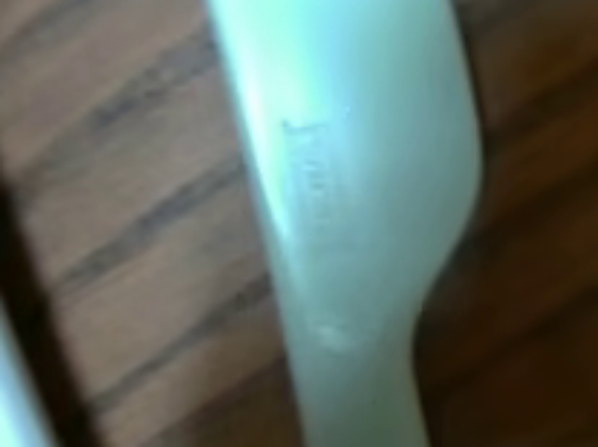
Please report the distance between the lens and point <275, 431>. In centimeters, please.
10.0

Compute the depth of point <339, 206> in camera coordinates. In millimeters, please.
92

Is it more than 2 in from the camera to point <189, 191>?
yes

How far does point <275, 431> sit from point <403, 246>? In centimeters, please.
2.5

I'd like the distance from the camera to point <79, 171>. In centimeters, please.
10.0

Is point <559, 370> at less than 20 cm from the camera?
yes

